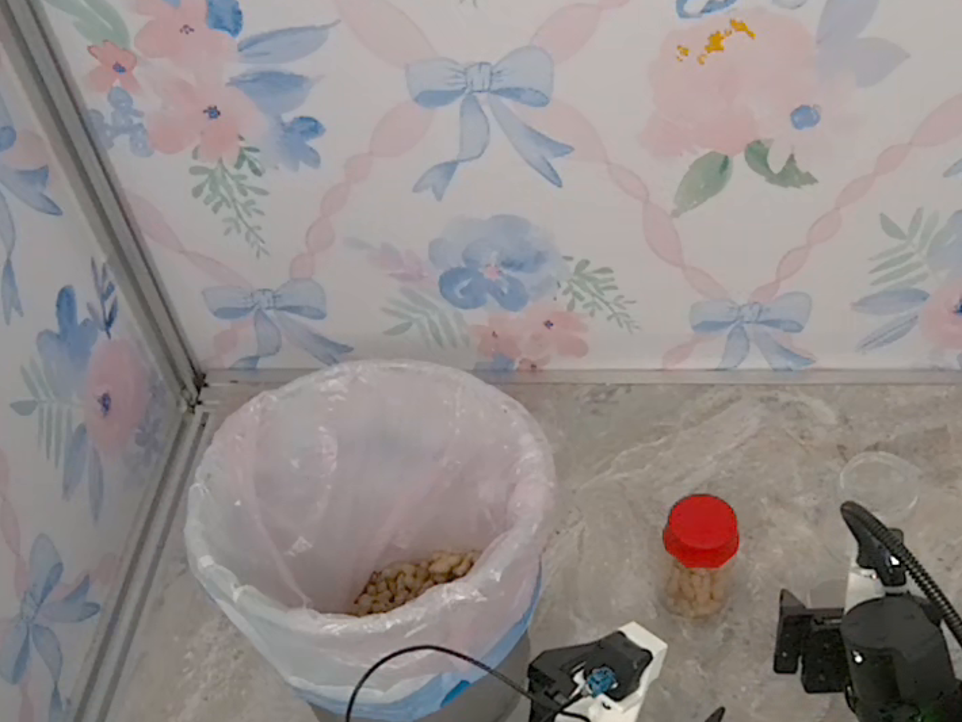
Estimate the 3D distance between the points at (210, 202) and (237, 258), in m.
0.070
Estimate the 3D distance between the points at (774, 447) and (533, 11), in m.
0.529
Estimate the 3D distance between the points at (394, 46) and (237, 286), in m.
0.362
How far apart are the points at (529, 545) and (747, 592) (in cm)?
36.8
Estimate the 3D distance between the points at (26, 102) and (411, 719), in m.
0.687
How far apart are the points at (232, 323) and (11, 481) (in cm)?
36.2
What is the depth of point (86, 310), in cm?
105.9
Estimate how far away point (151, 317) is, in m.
1.159
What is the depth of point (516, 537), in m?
0.741
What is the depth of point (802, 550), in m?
1.085
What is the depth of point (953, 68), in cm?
96.7
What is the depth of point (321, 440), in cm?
87.0
